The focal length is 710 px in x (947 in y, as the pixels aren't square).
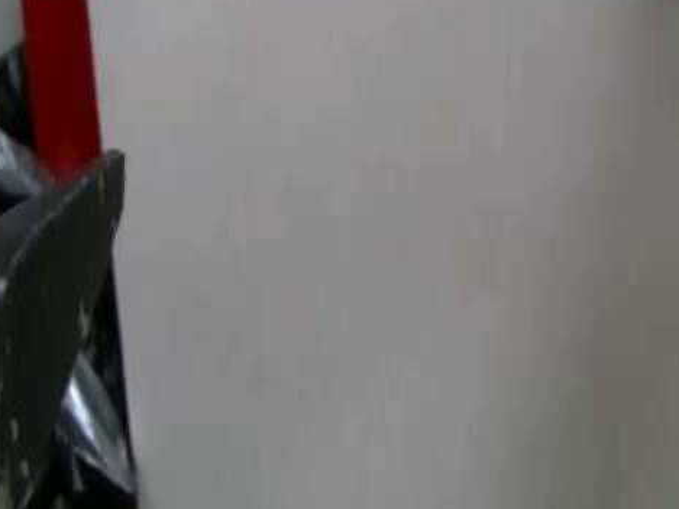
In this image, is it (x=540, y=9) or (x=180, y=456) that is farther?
(x=180, y=456)

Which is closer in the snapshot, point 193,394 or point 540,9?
point 540,9

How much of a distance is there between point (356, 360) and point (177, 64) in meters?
0.194

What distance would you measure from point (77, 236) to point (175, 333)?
1.388 ft

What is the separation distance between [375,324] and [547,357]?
112 mm

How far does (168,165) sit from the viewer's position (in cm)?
49.6

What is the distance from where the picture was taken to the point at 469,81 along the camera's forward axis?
1.403 ft

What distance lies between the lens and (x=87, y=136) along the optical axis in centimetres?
66.0

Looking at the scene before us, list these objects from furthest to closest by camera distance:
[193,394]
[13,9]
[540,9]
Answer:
[13,9]
[193,394]
[540,9]

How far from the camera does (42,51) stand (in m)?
0.664

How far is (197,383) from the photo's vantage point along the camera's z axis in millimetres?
527

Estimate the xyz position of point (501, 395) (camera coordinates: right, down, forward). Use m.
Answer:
(0.105, 0.068, 0.466)

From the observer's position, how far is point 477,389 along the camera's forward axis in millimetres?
470

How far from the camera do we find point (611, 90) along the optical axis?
1.334 ft

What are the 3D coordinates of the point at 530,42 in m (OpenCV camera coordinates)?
(0.114, -0.094, 0.413)

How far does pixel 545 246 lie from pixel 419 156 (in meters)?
0.088

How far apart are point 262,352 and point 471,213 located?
165 millimetres

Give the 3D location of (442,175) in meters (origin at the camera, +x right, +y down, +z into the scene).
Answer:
(0.065, -0.037, 0.445)

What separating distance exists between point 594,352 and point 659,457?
6.4 centimetres

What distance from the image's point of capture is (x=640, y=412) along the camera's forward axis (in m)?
0.444

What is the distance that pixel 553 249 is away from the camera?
17.18 inches

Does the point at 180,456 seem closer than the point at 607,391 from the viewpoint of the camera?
No

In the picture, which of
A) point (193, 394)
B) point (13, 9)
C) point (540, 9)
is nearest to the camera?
point (540, 9)
